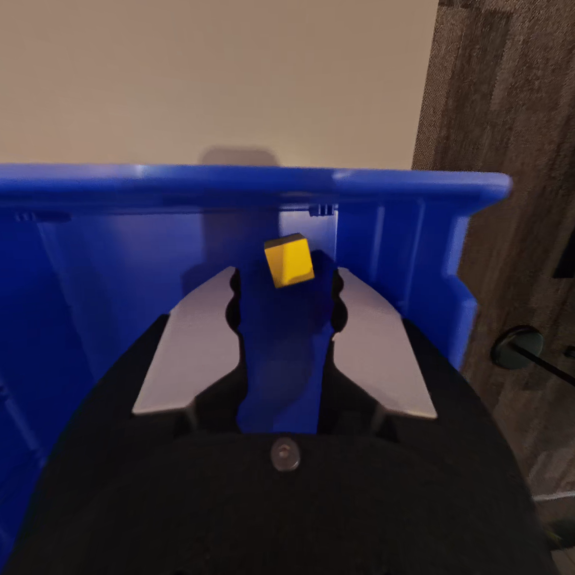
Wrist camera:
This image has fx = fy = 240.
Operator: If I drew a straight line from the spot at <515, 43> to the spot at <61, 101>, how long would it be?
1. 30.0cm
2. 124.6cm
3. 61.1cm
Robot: 2. 124.6cm
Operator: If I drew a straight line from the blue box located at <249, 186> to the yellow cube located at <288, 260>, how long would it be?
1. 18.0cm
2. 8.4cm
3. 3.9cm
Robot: 2. 8.4cm
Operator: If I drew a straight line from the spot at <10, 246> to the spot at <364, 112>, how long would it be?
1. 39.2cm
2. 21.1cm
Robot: 2. 21.1cm
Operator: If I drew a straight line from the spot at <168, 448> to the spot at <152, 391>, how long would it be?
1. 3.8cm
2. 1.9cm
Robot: 2. 1.9cm
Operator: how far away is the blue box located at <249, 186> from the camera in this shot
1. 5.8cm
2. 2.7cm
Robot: 1. 5.8cm
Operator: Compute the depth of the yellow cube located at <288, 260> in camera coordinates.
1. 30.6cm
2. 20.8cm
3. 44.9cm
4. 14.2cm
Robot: 4. 14.2cm
